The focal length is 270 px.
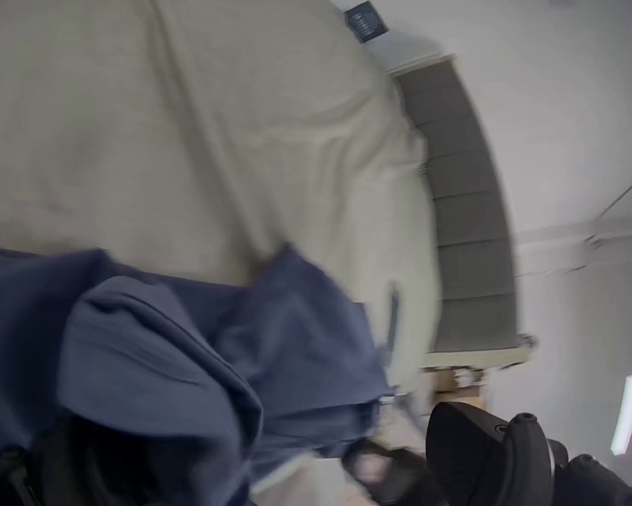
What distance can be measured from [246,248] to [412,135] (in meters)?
0.834

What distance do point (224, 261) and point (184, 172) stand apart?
67mm

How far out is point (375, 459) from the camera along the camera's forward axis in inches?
5.63

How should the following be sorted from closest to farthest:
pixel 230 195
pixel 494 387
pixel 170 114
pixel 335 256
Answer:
pixel 170 114
pixel 230 195
pixel 335 256
pixel 494 387

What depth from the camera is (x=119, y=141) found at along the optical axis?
0.117m

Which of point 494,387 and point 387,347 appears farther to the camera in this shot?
point 494,387

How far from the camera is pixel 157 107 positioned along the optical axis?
13.8 cm

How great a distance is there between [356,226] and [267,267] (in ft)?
0.638

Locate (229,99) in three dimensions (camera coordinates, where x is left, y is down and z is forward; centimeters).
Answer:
(7.0, -13.2, 19.5)

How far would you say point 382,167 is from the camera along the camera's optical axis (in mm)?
510

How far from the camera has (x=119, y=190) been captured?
0.117 m

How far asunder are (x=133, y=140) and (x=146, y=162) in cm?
1.7

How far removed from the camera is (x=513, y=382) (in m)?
2.464

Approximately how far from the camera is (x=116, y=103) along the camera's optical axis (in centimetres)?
11.4

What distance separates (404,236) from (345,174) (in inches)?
11.13

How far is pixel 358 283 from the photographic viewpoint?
1.164ft

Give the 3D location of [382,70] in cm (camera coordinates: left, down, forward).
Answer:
(-27.2, -73.9, 89.2)

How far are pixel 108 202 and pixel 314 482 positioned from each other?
0.372 meters

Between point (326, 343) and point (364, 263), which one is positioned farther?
point (364, 263)

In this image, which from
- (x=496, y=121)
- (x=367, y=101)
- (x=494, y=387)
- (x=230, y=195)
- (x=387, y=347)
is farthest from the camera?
(x=494, y=387)

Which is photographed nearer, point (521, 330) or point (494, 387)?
point (521, 330)

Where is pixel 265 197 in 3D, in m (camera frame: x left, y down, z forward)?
(0.042, -0.048, 0.220)

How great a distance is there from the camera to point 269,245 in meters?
0.216
